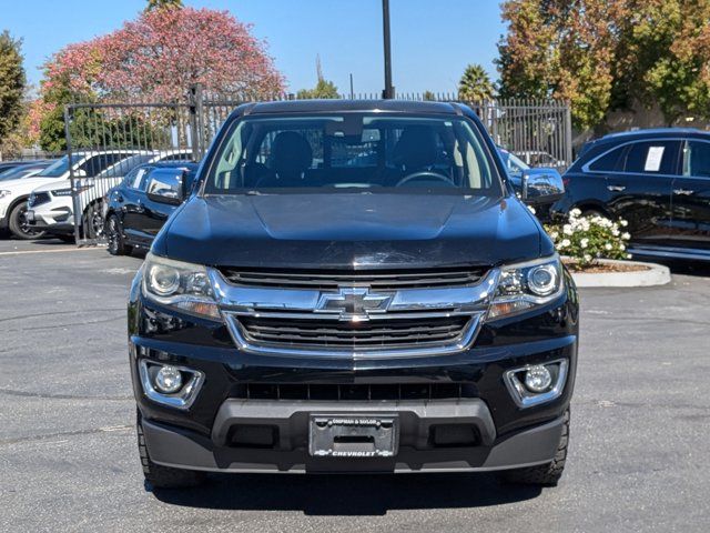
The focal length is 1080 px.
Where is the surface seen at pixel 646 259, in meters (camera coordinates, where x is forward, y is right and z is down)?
(15.00, 4.05, -0.10)

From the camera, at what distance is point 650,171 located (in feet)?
44.4

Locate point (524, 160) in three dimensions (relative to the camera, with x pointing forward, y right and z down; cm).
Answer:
(2075, 326, -204)

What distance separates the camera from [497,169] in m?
5.59

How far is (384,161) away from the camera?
225 inches

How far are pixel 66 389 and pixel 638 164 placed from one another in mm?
8706

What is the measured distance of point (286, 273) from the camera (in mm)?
4188

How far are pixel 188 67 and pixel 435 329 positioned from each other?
4261cm

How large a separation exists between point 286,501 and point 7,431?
7.03 ft

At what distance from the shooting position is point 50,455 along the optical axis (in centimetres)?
566

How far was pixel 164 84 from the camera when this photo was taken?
1778 inches

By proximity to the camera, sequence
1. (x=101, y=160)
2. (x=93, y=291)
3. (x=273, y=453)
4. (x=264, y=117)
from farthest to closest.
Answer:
1. (x=101, y=160)
2. (x=93, y=291)
3. (x=264, y=117)
4. (x=273, y=453)

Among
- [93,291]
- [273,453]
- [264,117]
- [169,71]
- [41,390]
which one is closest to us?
[273,453]

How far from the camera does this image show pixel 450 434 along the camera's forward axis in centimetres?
414

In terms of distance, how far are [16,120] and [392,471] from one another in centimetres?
5989

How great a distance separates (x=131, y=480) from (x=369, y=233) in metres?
1.83

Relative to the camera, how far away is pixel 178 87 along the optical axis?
147 feet

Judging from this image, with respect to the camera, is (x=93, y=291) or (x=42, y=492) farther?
(x=93, y=291)

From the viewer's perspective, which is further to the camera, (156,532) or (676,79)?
(676,79)

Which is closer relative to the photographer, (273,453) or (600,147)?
(273,453)

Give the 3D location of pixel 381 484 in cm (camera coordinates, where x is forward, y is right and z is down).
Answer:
(514, 12, 104)

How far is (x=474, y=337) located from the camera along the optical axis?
4.16 meters

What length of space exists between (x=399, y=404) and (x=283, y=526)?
880mm
